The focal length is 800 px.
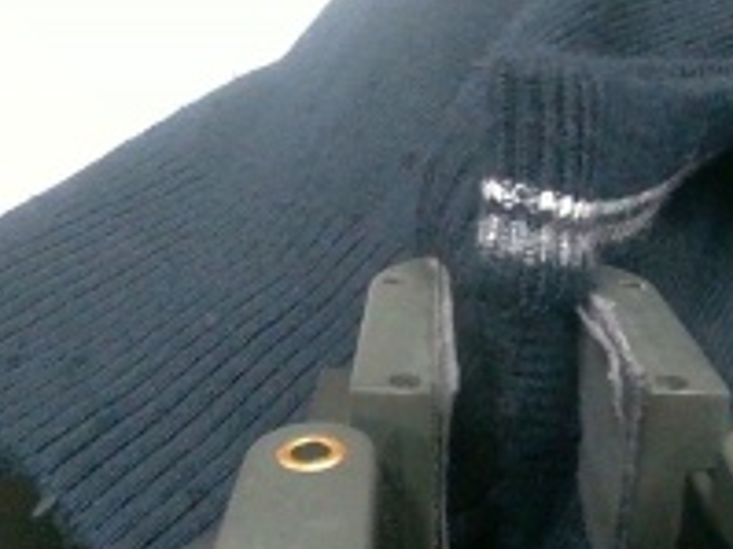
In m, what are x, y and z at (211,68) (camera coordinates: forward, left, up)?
(0.265, 0.049, 0.066)

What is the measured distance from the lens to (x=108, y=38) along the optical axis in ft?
0.933

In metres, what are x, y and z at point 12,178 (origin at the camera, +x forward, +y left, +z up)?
(0.234, 0.098, 0.026)

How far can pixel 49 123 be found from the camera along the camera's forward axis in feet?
0.825

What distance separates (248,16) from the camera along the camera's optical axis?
0.288 meters

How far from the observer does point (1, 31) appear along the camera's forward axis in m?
0.294

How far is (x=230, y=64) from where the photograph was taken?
0.267 metres

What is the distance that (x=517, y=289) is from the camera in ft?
0.372

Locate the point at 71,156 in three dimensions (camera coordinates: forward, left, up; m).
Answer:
(0.239, 0.083, 0.033)

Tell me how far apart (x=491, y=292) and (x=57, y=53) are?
0.219m

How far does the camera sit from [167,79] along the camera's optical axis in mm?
263

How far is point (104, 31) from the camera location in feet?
0.946

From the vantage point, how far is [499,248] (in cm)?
11.4
